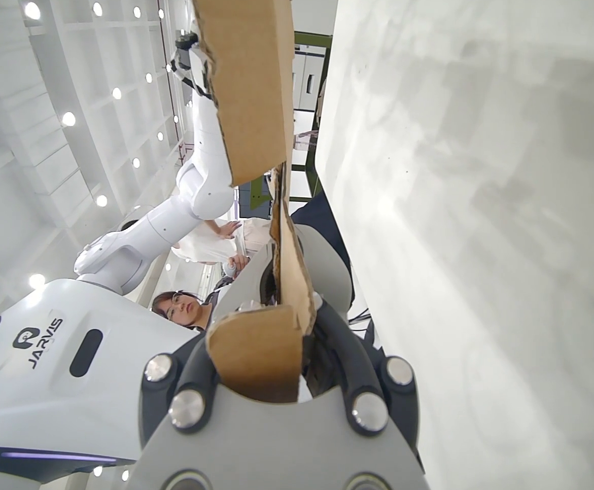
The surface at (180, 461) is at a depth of 4.8 cm.
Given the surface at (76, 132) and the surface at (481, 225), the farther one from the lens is the surface at (76, 132).
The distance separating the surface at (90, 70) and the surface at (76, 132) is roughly 116.3 cm.
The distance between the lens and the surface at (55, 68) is 347.0 cm.
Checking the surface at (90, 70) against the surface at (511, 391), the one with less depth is the surface at (511, 391).
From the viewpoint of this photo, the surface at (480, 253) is 16.1 cm away.
